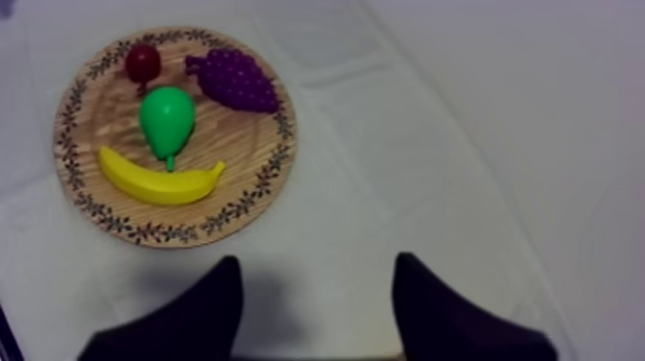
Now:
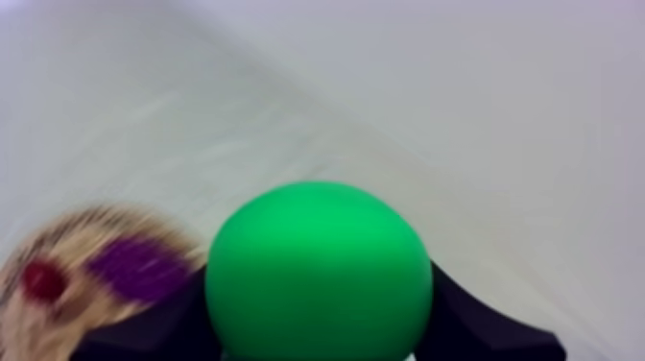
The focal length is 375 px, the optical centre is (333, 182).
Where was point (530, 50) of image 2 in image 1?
[557, 25]
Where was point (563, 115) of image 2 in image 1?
[570, 78]
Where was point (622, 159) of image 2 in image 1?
[607, 125]
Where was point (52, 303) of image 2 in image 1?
[138, 85]
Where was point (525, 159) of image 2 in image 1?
[534, 104]
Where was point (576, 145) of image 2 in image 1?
[574, 103]
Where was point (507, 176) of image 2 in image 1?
[517, 114]
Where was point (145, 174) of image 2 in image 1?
[247, 21]
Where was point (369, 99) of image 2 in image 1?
[430, 29]
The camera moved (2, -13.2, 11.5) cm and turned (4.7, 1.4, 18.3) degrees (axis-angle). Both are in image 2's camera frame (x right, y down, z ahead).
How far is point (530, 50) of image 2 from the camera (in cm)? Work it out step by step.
Match in image 1: (557, 25)
Lens distortion: too large to triangulate
Estimated depth ≈ 32.4 cm
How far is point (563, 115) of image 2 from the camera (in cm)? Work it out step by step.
Match in image 1: (570, 78)
Lens distortion: too large to triangulate
Estimated depth ≈ 32.9 cm
